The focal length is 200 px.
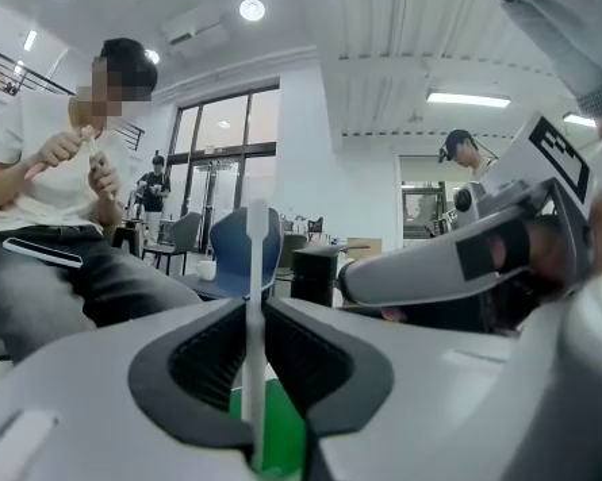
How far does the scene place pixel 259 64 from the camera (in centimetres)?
354.0

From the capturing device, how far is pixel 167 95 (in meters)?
4.042

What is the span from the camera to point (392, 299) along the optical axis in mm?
102

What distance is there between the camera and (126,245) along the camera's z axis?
1.632 feet

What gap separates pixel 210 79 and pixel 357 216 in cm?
488.5

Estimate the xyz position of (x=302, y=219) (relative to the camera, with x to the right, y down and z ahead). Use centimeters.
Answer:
(2.7, -34.8, 343.8)

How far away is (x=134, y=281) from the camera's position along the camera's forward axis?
0.990ft

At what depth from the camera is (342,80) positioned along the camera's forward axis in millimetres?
1923

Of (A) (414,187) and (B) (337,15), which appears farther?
(A) (414,187)

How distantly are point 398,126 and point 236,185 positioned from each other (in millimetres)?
3570

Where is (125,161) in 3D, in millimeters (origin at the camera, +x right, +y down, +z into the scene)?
(-600, -254, 503)

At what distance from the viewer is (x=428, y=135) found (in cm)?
355.6

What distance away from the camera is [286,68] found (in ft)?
12.301

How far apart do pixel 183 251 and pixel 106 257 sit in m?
1.620

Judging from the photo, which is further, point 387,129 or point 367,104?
point 387,129

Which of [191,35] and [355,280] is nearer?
[355,280]

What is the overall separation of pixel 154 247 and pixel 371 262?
213.3 cm
